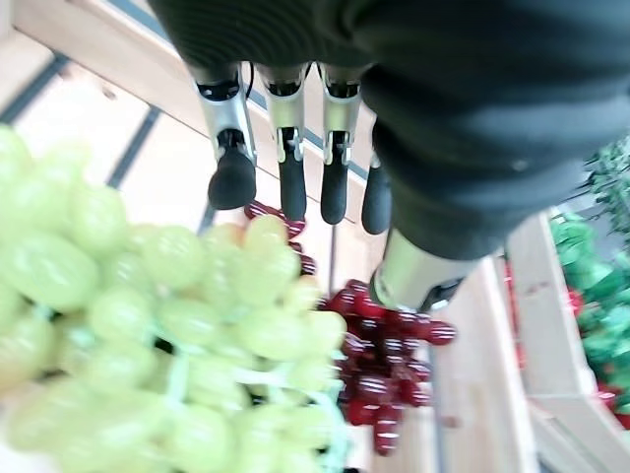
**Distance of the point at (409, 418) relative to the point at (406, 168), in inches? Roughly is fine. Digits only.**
10

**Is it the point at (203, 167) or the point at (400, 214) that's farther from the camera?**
point at (203, 167)

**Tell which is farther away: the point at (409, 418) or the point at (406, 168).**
point at (409, 418)

